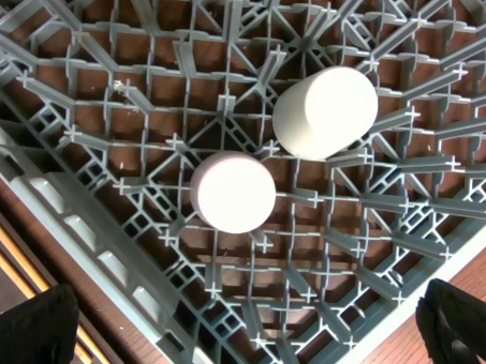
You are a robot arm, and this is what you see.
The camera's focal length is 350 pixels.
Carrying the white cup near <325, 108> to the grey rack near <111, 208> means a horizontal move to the left in the frame.
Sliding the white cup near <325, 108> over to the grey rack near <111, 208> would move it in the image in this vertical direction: down.
